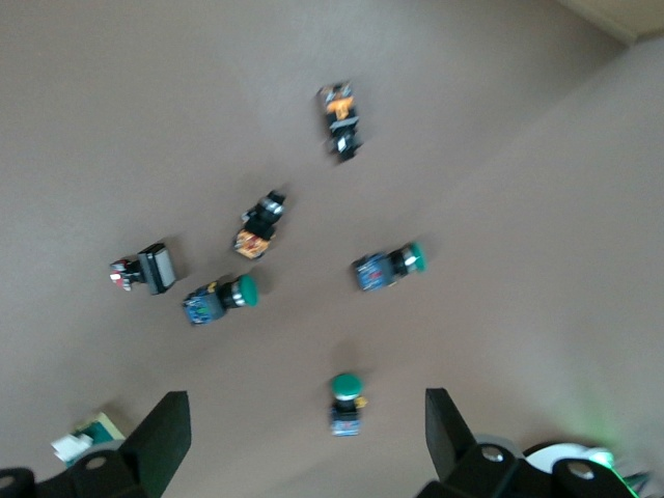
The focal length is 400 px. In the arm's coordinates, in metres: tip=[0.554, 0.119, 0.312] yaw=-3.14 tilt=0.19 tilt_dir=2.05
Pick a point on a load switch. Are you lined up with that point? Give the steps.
Load switch: pixel (83, 438)
Going straight down, the gripper lands at: (298, 226)
Offset right in the picture ≈ -0.258 m
Offset up in the picture ≈ -0.234 m
Picture right, in the arm's axes = (cos(yaw), sin(yaw)) = (cos(-3.14), sin(-3.14)) = (-1.000, -0.002)
Picture up, in the arm's axes = (-sin(yaw), cos(yaw)) = (0.002, -1.000)
Move = offset right × picture right + offset up × picture up = -0.258 × (-1.000, -0.002) + (-0.234) × (0.002, -1.000) = (0.258, 0.235) m
New position = tip + move = (0.554, 0.119) + (0.258, 0.235) = (0.812, 0.354) m
Distance to move = √(0.258² + 0.235²) = 0.349 m
Lined up (within 0.02 m)? 0.349 ≥ 0.02, so no
